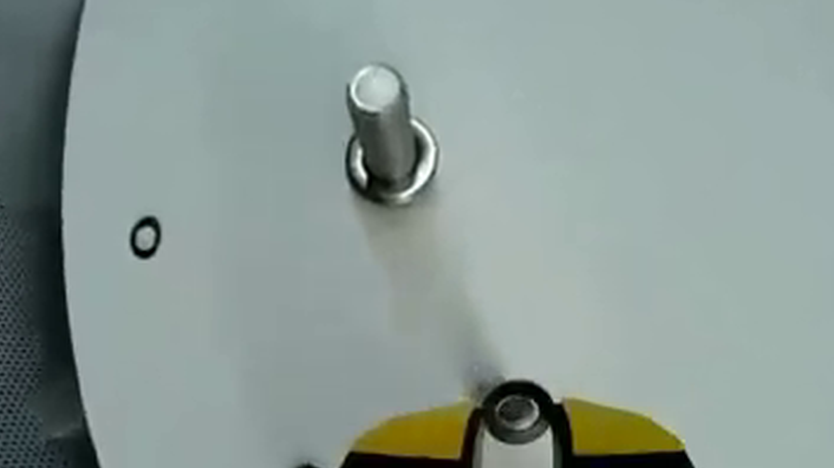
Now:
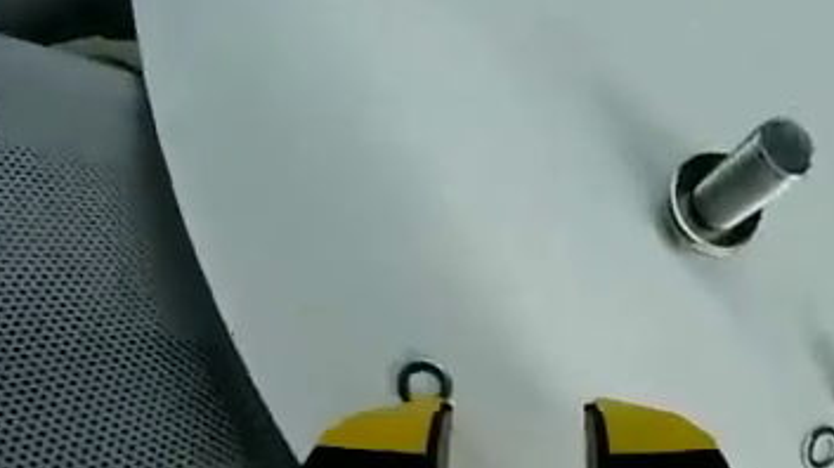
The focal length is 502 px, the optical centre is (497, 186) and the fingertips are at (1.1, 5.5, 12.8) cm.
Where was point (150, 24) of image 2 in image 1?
out of view
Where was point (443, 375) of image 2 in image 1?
[160, 233]
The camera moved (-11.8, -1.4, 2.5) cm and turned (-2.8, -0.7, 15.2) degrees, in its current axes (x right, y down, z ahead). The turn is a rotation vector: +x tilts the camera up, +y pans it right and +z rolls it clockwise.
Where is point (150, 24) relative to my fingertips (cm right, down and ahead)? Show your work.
In image 1: out of view, so can't triangulate
Depth by eye ≈ 22.0 cm
Right of the camera ≈ -19.5 cm
Down from the camera ≈ -9.1 cm
From the fingertips = (right, down, depth) - fingertips = (-19.5, -9.1, 22.0) - (1.1, 5.5, 12.8) = (-20.6, -14.6, 9.2) cm
Between the fingers? no
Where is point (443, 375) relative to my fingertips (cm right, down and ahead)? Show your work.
In image 1: (160, 233)
Lens distortion: too large to triangulate
Depth by eye ≈ 16.4 cm
Right of the camera ≈ -1.9 cm
Down from the camera ≈ 6.5 cm
From the fingertips = (right, down, depth) - fingertips = (-1.9, 6.5, 16.4) - (1.1, 5.5, 12.8) = (-3.0, 1.0, 3.6) cm
Between the fingers? no
